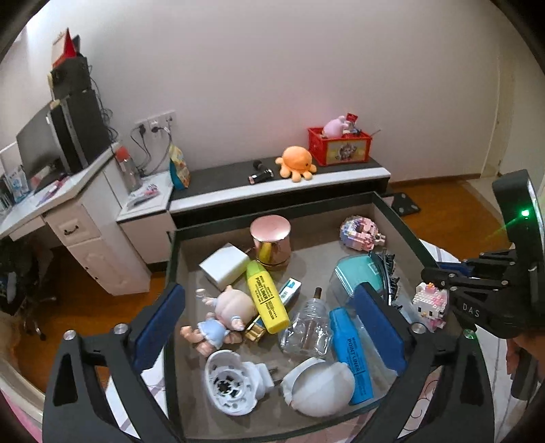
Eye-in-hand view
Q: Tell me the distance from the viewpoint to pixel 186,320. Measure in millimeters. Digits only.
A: 193
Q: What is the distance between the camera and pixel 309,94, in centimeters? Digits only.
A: 100.4
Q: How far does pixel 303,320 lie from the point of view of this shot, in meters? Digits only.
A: 0.184
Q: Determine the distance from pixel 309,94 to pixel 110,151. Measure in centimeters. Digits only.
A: 112.7
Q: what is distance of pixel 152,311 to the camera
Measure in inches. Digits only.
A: 3.1
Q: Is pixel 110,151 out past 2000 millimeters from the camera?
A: No.
